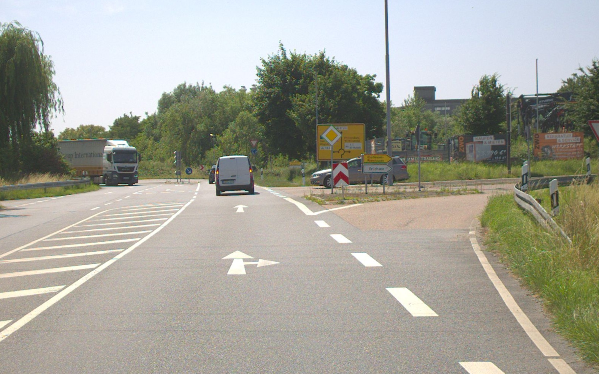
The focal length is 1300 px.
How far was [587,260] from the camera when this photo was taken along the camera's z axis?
14.6m

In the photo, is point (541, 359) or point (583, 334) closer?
point (541, 359)

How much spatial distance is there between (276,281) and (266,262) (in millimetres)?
2942

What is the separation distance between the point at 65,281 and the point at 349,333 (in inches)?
247

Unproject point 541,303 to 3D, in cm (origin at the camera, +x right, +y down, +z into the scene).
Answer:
(258, 123, 1391)

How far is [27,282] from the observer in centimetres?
1664

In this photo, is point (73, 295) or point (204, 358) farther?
point (73, 295)

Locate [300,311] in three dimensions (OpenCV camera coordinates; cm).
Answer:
(1, 127, 1342)

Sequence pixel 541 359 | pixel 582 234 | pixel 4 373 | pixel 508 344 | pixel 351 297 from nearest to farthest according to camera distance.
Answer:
pixel 4 373 < pixel 541 359 < pixel 508 344 < pixel 351 297 < pixel 582 234

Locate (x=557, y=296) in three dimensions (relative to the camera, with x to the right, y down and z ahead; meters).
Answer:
(2.64, 1.11, 13.37)

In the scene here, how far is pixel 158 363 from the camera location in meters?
9.90

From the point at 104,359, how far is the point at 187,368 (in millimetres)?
939

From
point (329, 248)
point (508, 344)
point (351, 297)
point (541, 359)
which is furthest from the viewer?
point (329, 248)

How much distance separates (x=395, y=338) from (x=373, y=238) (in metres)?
14.2

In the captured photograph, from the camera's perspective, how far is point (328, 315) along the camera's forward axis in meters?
12.9

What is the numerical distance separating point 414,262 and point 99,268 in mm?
4601

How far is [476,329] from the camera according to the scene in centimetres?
1183

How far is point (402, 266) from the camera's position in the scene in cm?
1845

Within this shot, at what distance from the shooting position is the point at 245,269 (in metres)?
18.4

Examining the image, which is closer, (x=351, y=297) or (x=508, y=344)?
(x=508, y=344)

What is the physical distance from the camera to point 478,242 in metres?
23.3

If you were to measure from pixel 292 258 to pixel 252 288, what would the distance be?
471 centimetres

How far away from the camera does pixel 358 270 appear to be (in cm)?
1802
